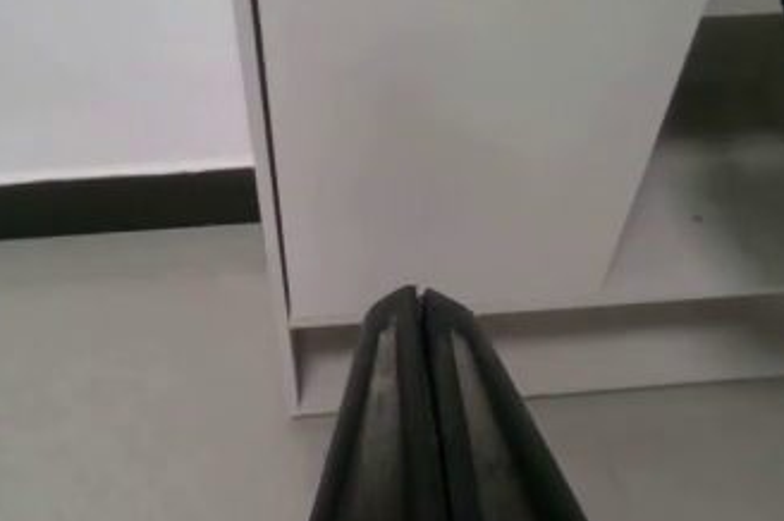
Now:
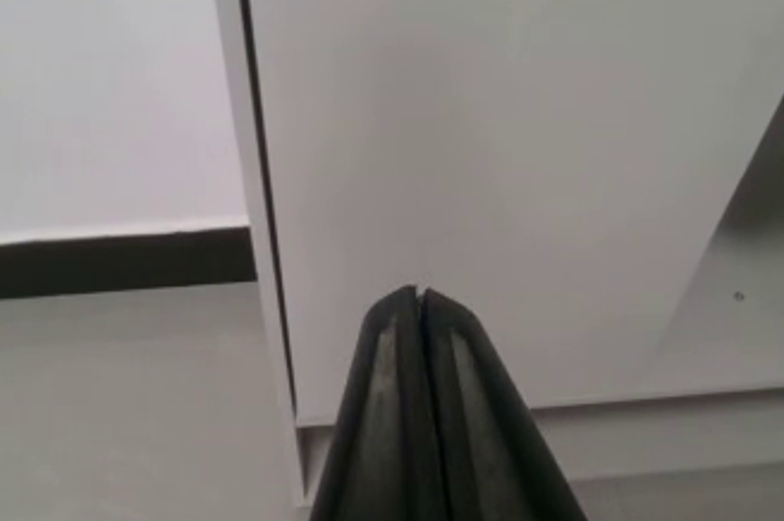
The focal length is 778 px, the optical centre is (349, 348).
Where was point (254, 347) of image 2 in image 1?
[253, 281]
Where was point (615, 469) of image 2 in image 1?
[581, 385]
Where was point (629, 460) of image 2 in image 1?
[599, 376]
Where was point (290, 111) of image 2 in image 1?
[288, 7]
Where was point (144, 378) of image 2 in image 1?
[150, 308]
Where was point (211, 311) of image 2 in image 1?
[212, 249]
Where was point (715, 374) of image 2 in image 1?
[672, 283]
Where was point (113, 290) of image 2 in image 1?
[121, 230]
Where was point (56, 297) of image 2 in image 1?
[67, 237]
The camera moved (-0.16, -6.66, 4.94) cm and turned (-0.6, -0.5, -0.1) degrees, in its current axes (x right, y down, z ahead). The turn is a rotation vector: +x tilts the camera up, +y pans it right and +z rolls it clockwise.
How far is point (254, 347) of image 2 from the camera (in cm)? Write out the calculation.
In image 1: (253, 281)
Lens distortion: small
Corrected for the turn = (253, 281) rotated by (0.6, 0.5, 0.1) degrees = (260, 273)
Parallax in y = 273 − 347 = -74 px
Pixels from centre = 273 − 348 = -75 px
Depth = (focal length × move down − pixels from centre × move ahead) ÷ parallax = (778 × (-6.66) − (-75) × 4.94) ÷ (-74) = (-5181.48 − (-370.5)) ÷ (-74) = -4810.98 ÷ (-74) = 65.0 cm
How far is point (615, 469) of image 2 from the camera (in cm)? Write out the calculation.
In image 1: (581, 385)
Lens distortion: small
Corrected for the turn = (581, 385) rotated by (0.6, 0.5, 0.1) degrees = (588, 377)
Parallax in y = 377 − 469 = -92 px
Pixels from centre = 377 − 348 = 29 px
Depth = (focal length × move down − pixels from centre × move ahead) ÷ parallax = (778 × (-6.66) − 29 × 4.94) ÷ (-92) = (-5181.48 − 143.26) ÷ (-92) = -5324.74 ÷ (-92) = 57.9 cm
